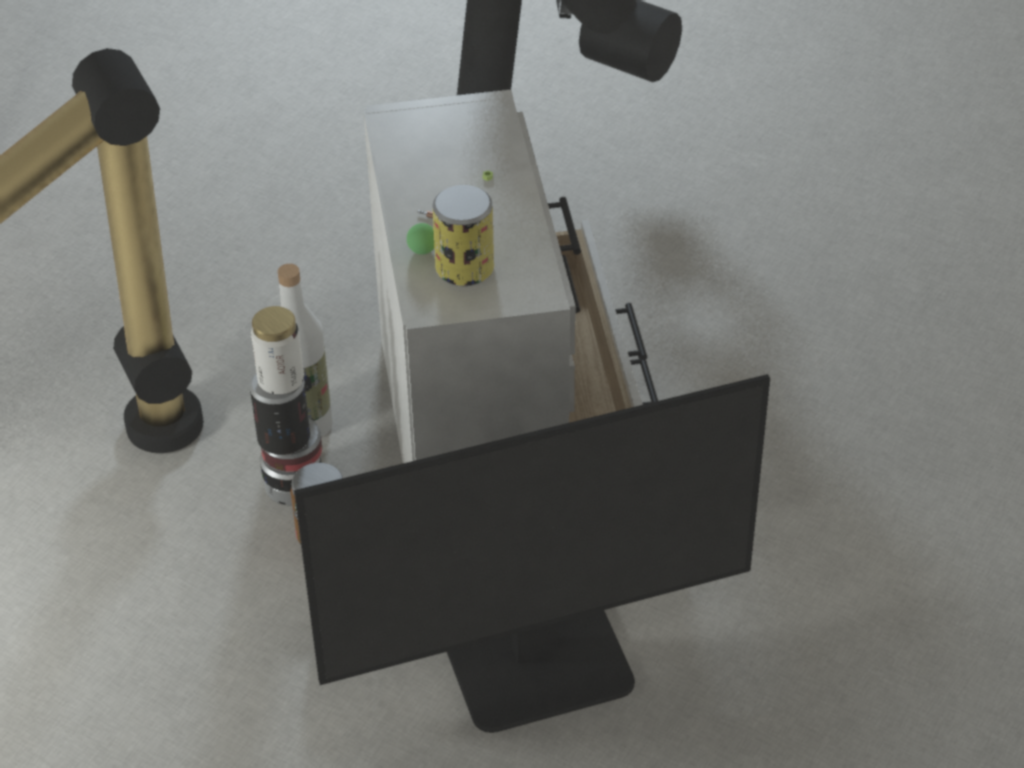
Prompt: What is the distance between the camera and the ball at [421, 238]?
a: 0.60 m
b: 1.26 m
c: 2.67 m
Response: c

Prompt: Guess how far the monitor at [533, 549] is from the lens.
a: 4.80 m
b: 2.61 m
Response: b

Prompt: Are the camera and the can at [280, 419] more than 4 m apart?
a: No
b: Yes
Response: a

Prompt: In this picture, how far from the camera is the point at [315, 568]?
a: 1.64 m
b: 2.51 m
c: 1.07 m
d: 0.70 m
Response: b

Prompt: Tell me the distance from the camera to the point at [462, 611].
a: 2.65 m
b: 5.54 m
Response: a

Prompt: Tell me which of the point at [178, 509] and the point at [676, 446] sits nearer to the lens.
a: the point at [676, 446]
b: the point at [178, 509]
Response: a

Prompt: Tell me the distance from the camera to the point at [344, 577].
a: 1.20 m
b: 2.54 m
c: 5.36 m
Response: b

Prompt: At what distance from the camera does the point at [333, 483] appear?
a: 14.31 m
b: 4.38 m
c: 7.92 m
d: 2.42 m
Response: d

